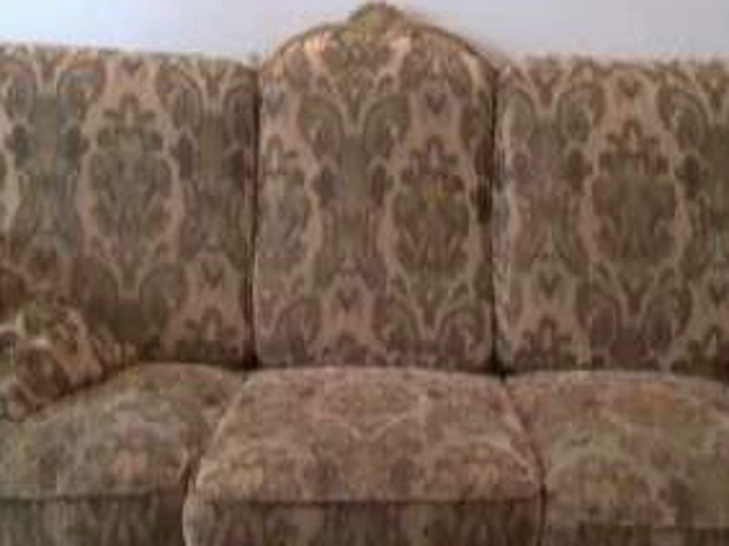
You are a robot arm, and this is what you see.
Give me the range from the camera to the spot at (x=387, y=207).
188.3 centimeters

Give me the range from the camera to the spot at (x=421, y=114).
189.6 centimeters

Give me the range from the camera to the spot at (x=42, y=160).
190.4 centimeters

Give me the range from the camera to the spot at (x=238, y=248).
190.2 centimeters

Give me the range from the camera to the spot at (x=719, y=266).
181.8 centimeters

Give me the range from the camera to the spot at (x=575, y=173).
184.4 centimeters

